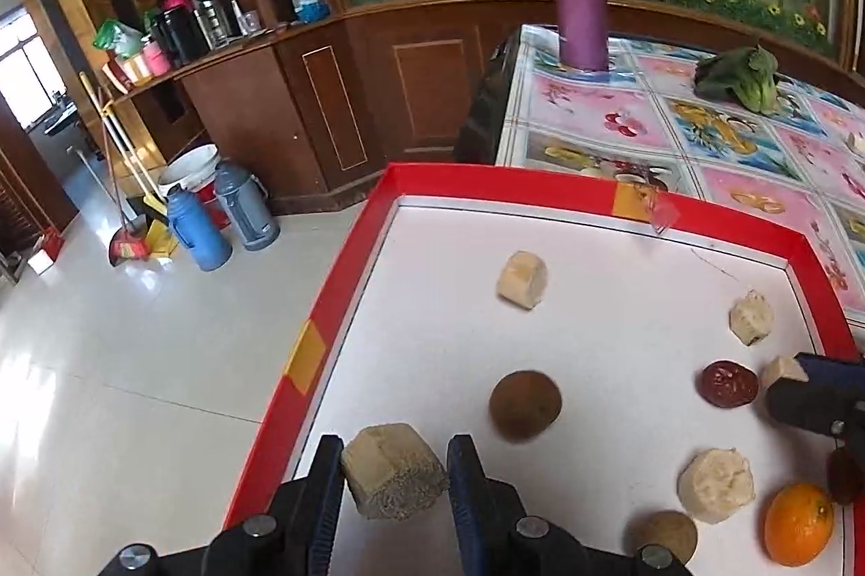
Does sliding the red-rimmed white tray at (x=330, y=331) across to the beige chunk bring it closer to the camera or take it farther from the camera?
Closer
The beige chunk doesn't move. Which direction in the frame, up or down, does the red-rimmed white tray at (x=330, y=331) have to travel to reach it?
Down
Is the beige chunk too wide to fit between gripper fingers opened all the way to 5.6 cm? Answer yes or no.
No
